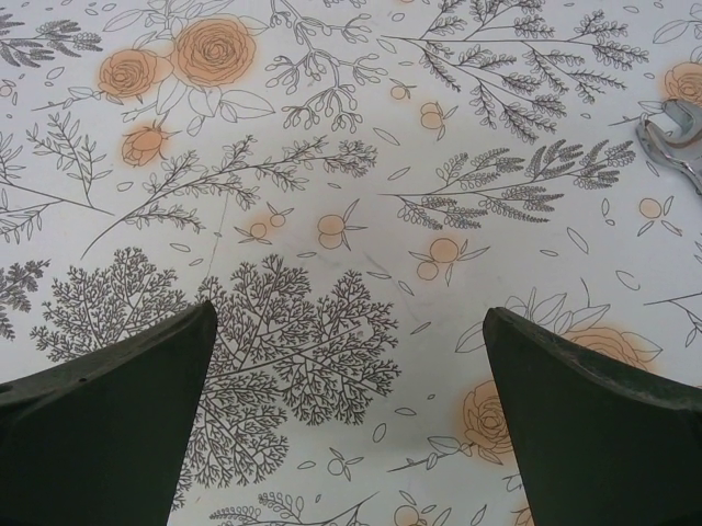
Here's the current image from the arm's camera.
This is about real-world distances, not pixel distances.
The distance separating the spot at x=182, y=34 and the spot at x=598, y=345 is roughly 23.1 cm.
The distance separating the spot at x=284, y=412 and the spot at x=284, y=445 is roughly 1.2 cm.
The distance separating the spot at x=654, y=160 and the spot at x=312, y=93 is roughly 15.4 cm.
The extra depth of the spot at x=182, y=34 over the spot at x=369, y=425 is 4.4 cm.
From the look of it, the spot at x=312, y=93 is 19.6 cm from the camera.
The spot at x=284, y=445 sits 16.0 cm from the camera.
